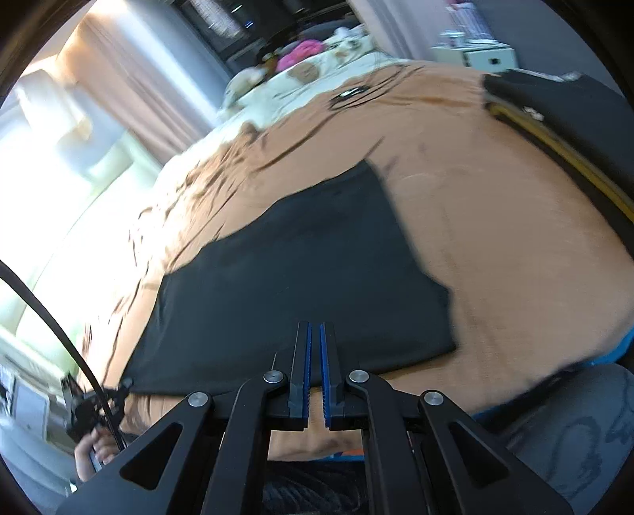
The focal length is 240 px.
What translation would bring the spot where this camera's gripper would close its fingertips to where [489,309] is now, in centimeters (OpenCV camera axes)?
(14.6, -0.1, 4.7)

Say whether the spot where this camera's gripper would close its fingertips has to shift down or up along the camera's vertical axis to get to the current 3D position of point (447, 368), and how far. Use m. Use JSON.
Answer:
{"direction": "down", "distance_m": 0.043}

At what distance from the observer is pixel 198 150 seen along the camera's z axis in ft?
3.893

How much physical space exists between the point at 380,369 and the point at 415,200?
0.662 ft

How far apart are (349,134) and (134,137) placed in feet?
5.620

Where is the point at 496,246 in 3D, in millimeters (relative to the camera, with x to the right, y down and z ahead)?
(175, -20, 198)

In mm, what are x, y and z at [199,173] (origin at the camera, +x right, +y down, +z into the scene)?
(-501, -411, 976)

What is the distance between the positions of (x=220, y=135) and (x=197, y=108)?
0.462m

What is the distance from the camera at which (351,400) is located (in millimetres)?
73

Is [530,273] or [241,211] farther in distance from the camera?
[241,211]

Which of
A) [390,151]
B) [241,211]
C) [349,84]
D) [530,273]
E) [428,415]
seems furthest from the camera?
[349,84]

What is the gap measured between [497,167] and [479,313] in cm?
20.4

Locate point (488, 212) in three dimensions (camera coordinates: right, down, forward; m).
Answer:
(0.186, -0.060, 0.221)

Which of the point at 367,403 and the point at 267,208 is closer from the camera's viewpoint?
the point at 367,403

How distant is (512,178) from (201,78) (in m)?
1.835

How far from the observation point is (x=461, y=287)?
0.200 meters

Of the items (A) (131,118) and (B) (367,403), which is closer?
(B) (367,403)

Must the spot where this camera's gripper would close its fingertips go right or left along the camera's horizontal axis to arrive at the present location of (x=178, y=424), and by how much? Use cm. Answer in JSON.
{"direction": "left", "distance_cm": 3.9}

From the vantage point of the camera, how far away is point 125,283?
0.794m

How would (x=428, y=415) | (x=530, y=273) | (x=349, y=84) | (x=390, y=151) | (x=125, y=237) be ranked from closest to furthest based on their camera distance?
1. (x=428, y=415)
2. (x=530, y=273)
3. (x=390, y=151)
4. (x=349, y=84)
5. (x=125, y=237)

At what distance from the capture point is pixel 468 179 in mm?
260

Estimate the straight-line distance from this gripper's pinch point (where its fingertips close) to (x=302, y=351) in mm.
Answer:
34

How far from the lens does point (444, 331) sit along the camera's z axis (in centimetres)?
18.7

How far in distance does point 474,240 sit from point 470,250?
1.3 centimetres

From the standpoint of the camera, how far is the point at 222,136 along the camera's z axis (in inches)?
42.71

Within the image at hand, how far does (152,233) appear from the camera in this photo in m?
0.900

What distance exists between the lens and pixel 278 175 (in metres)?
0.543
